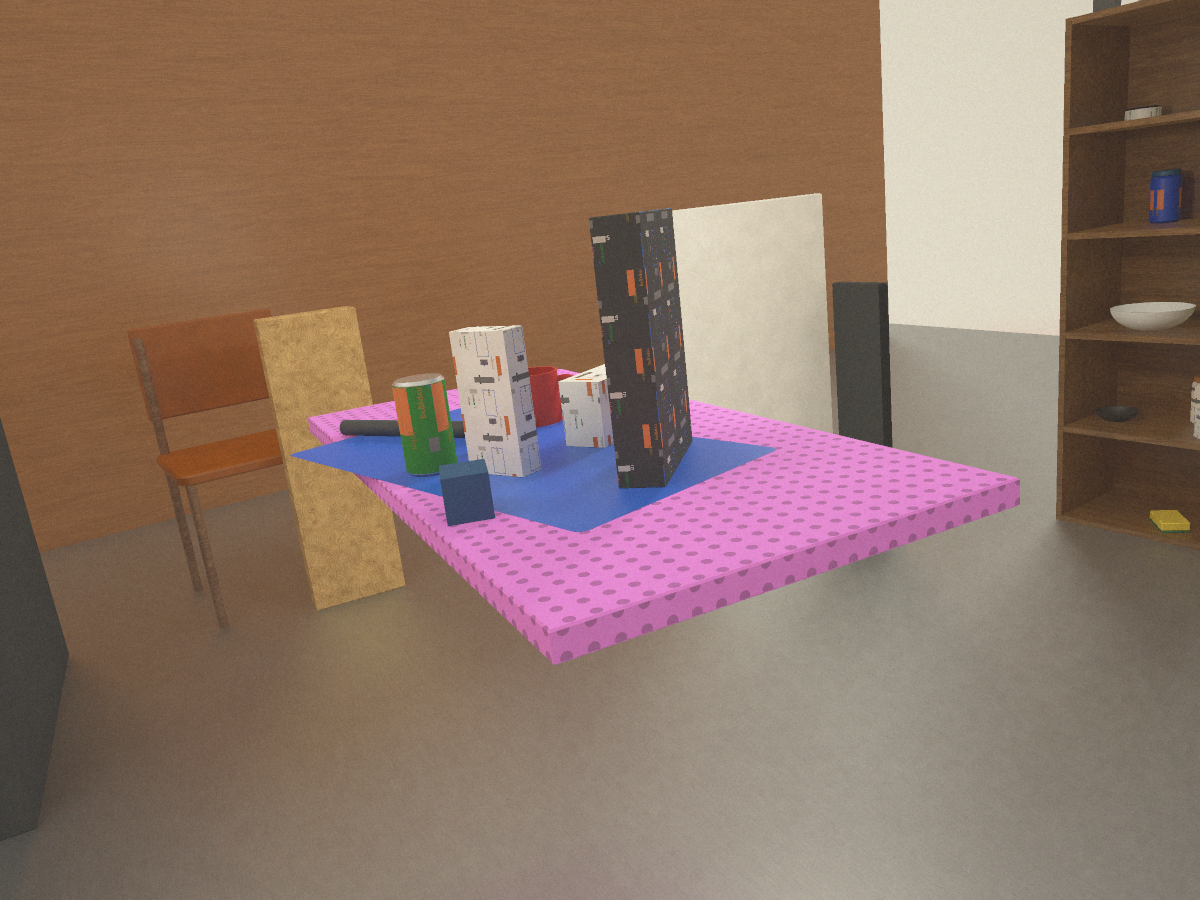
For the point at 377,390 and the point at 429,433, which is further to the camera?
the point at 377,390

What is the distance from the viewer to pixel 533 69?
4349mm

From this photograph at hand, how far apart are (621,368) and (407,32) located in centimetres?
362.0

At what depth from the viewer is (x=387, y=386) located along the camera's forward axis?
13.694 feet

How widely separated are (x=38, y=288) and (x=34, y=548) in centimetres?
144.0

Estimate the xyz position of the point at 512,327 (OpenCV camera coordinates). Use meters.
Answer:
(-0.103, -0.144, 1.046)

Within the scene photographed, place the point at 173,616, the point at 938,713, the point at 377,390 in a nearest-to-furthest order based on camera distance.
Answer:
the point at 938,713, the point at 173,616, the point at 377,390

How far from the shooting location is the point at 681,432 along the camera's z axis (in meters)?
1.077

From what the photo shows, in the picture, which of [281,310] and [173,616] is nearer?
[173,616]

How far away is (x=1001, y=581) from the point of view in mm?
2297

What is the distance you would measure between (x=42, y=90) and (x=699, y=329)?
2621 mm

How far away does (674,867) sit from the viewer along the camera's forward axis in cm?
143.6

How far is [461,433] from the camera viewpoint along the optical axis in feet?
4.268

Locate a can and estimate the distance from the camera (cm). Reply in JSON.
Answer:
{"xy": [424, 423], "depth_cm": 110.8}

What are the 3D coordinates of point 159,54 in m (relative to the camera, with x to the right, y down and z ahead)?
(-1.707, -1.532, 3.456)

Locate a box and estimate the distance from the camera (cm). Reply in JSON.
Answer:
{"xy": [496, 398], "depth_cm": 106.4}

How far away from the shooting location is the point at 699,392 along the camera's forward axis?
8.468 feet

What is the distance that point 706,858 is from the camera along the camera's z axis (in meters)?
1.448

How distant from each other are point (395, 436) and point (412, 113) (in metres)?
3.109
